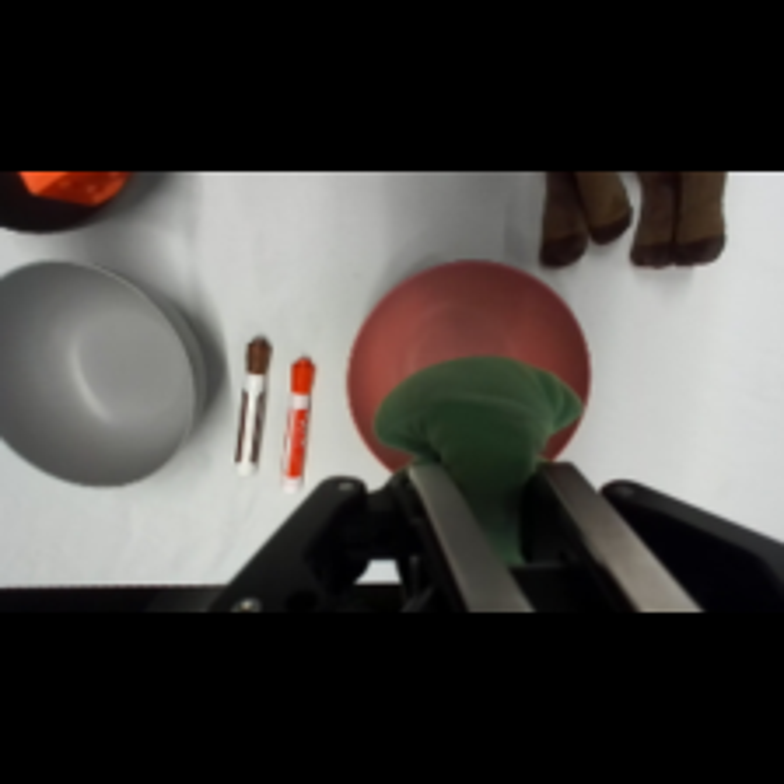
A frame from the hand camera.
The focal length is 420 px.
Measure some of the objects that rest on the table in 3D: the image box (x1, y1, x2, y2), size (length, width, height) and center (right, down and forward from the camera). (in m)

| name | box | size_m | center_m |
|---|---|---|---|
| red marker | [284, 360, 315, 494] | [0.120, 0.020, 0.016] | [-0.082, 0.032, 0.376] |
| brown marker | [234, 340, 273, 476] | [0.122, 0.020, 0.015] | [-0.120, 0.014, 0.374] |

